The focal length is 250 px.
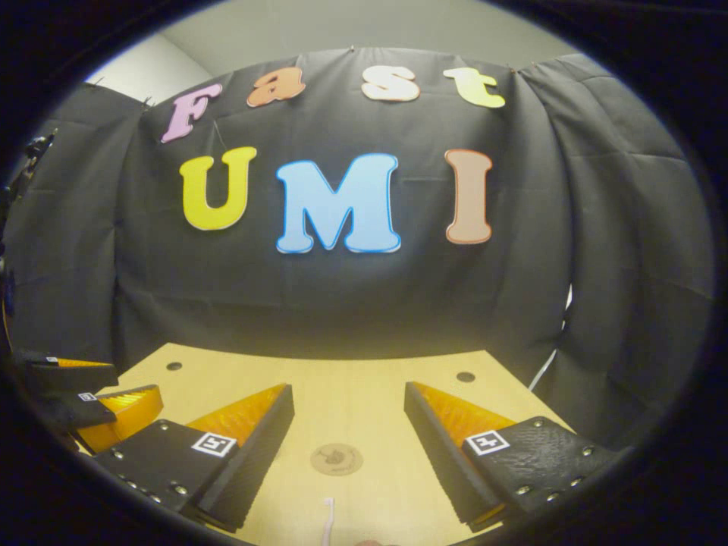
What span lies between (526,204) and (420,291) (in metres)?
0.477

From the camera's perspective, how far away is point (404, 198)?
25.65 inches

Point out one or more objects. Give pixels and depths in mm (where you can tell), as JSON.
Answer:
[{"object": "round coaster", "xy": [336, 459], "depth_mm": 287}, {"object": "toothbrush", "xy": [328, 524]}]

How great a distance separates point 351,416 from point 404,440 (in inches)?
4.98

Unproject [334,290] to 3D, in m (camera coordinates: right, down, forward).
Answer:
(-0.085, 0.058, 0.688)

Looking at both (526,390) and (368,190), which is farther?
(368,190)

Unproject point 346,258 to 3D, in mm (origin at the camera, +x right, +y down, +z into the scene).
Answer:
(-49, -47, 674)

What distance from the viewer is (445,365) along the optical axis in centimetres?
60.7

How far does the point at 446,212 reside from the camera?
2.153ft

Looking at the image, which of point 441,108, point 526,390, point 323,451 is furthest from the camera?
point 441,108

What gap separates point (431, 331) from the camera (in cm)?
71.1

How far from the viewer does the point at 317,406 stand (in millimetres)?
440

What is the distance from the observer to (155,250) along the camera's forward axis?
635 millimetres

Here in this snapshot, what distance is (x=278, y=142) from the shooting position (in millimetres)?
636

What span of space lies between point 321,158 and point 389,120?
263mm

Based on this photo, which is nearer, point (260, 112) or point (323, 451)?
point (323, 451)

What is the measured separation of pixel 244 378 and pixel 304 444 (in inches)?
11.30

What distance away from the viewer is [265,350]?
0.722 meters
